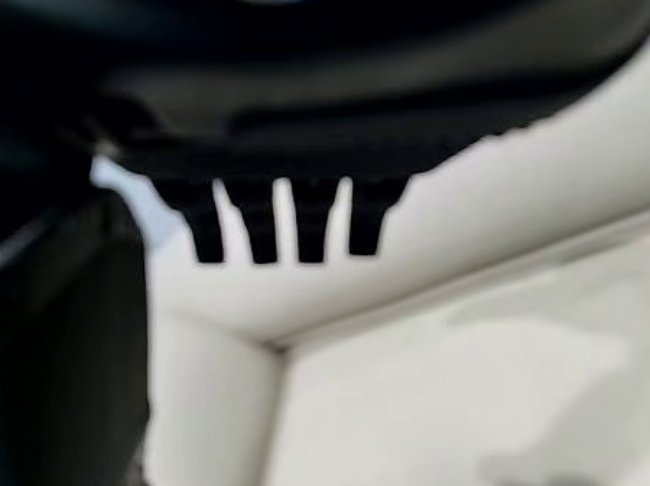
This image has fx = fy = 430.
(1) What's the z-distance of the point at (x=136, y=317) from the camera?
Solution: Around 7.3 cm.
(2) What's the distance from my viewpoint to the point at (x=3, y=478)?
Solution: It's 6.2 cm away.
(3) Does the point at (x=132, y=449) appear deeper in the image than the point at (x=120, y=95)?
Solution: yes
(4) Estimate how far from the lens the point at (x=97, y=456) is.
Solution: Somewhere near 6.9 cm.
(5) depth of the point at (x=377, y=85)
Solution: Approximately 5.4 cm.
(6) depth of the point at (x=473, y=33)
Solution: About 5.0 cm.
